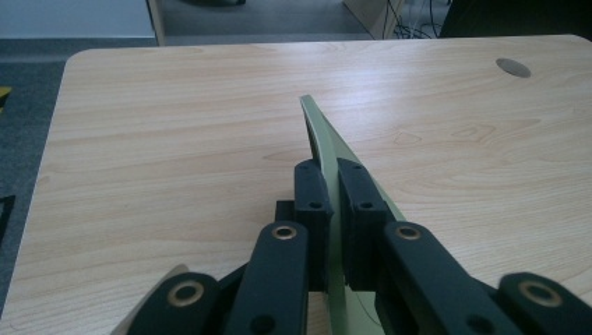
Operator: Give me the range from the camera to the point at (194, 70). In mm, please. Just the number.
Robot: 315
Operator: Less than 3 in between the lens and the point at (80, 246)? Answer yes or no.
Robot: no
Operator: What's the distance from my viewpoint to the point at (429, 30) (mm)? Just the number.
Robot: 1806
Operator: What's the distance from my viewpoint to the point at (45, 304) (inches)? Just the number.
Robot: 6.4
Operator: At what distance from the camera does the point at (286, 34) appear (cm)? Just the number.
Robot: 158.7
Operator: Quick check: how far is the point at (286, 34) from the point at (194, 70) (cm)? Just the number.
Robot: 140.7
